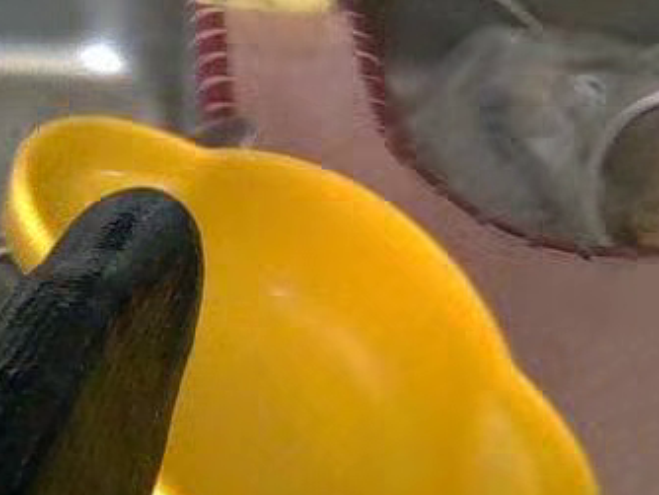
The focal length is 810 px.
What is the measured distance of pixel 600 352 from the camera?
276 millimetres

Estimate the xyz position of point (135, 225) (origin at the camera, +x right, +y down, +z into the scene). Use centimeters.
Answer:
(-2.1, -0.3, 8.7)

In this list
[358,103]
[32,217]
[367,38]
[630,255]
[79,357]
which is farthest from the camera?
[367,38]

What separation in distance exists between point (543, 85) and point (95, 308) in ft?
1.721

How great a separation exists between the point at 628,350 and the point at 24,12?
448 mm

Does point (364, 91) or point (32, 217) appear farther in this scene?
point (364, 91)

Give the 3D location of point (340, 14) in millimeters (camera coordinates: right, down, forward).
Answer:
(5, -120, 403)

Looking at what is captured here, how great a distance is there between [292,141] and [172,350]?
244 millimetres

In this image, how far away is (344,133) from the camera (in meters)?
0.339

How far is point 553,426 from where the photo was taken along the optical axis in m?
0.198

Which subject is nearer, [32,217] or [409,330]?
[32,217]

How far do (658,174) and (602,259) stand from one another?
0.296m

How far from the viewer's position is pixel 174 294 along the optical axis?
0.091m

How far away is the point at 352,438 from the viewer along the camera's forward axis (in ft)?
0.637

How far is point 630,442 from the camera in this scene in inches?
9.98

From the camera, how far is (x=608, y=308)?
0.291m

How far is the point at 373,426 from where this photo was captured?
0.197m

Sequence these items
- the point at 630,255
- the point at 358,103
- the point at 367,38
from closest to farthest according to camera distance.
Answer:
1. the point at 630,255
2. the point at 358,103
3. the point at 367,38

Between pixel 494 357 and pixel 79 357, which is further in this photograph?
pixel 494 357

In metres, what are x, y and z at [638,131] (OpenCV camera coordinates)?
(0.221, -0.083, 0.552)

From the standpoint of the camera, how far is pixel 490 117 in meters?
0.535

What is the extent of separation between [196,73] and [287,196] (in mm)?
180

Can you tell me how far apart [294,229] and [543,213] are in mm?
344
